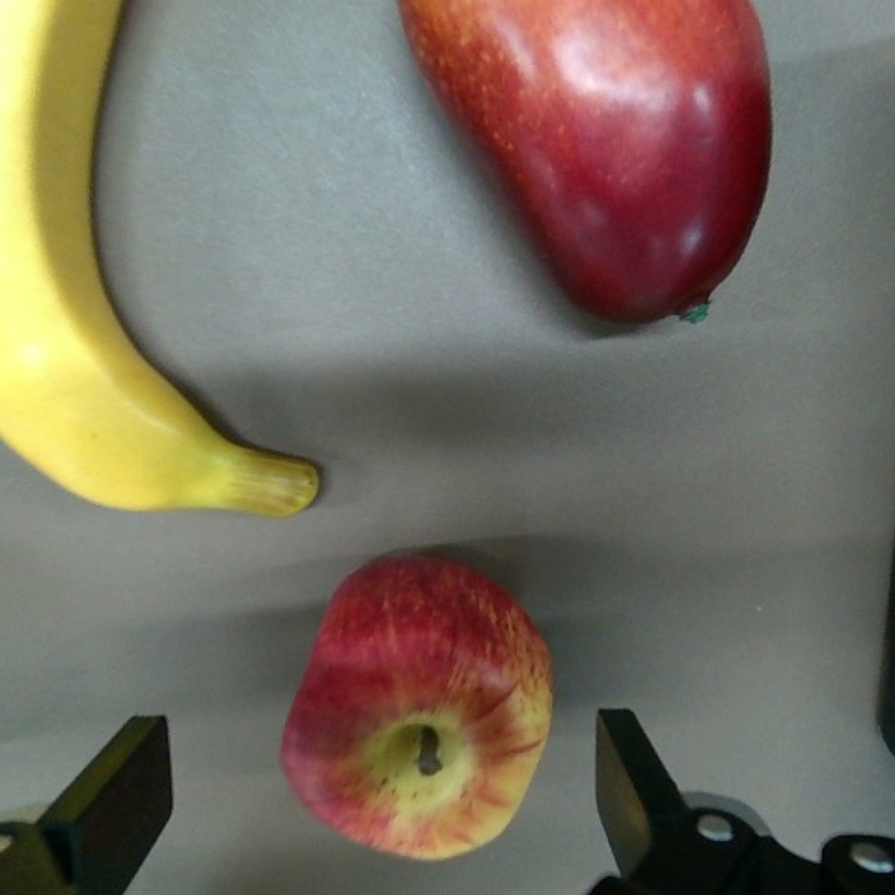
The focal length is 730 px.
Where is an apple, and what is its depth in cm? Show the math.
Position in the image: (420, 713)
Endpoints: (374, 846), (474, 571)
Size in pixels = √((474 − 374)² + (846 − 571)²) = 293 px
Physical size ≈ 7.2 cm
Distance from the camera = focal length × physical size / size in pixels = 730 × 7.2 / 293 = 17.9 cm
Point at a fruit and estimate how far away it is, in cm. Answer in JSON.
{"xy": [619, 112], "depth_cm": 13.9}
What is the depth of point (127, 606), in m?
0.221
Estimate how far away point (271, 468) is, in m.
0.199
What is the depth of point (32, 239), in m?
0.164
